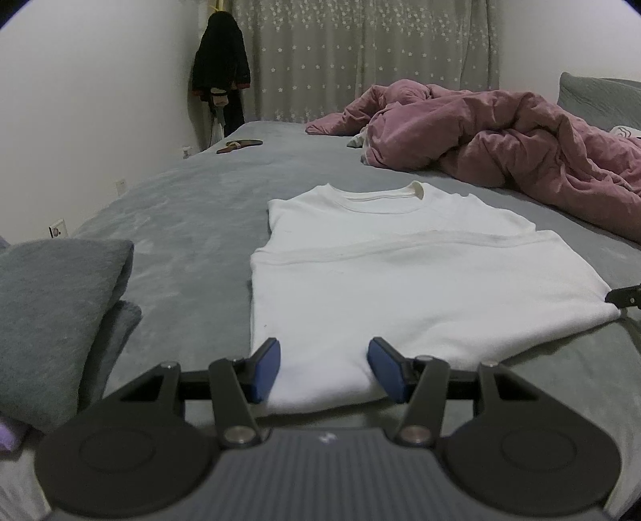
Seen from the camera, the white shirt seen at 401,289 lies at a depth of 217 millimeters.
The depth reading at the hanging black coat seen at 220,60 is 1709 millimeters.
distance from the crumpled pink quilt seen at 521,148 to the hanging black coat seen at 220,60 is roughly 2210 millimeters
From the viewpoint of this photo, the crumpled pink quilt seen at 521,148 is 436 millimeters away.
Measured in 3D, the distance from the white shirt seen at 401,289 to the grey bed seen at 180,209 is 323 millimeters.
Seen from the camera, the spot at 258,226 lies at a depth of 339 millimeters.
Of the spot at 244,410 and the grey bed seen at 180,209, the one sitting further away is the grey bed seen at 180,209.
